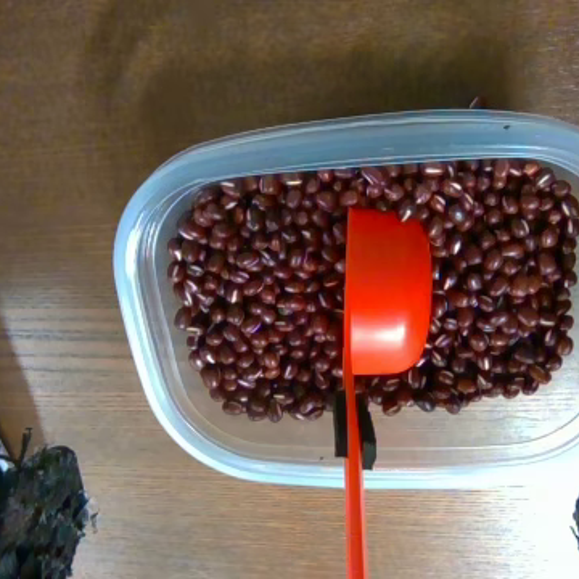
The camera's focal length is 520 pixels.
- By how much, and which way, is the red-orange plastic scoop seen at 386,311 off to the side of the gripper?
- Roughly 1.5 cm right.
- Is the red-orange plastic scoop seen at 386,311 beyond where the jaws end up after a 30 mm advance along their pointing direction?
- yes
